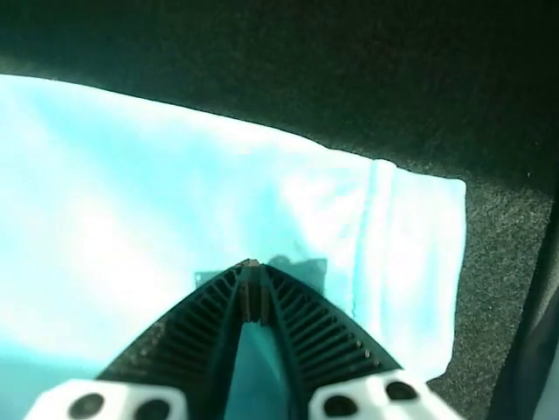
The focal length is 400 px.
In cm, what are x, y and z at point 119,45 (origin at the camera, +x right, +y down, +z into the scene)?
(-5.5, -5.6, 14.1)

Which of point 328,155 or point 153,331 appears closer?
point 153,331

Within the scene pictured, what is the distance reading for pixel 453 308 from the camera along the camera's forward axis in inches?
5.79

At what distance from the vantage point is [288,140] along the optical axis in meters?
0.14

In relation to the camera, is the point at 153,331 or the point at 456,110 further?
the point at 456,110

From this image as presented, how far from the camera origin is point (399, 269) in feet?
0.45

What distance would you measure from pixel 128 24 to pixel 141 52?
1.0 cm

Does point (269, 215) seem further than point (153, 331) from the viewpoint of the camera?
Yes

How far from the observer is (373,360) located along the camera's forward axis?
0.282 ft

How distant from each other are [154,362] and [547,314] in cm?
13.8

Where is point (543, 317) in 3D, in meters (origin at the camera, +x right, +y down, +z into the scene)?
(0.098, 0.041, 0.145)

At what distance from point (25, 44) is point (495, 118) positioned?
170 millimetres

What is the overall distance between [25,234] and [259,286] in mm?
84

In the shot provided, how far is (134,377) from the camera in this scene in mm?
80

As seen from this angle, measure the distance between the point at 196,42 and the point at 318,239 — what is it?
8.1 cm

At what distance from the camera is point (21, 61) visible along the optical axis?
14.2cm

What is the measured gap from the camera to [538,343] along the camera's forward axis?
14.6 centimetres

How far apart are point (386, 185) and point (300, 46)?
58 millimetres

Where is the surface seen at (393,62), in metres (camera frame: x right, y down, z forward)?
(0.042, -0.050, 0.141)

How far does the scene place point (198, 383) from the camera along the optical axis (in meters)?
0.08

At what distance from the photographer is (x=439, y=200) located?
0.466ft
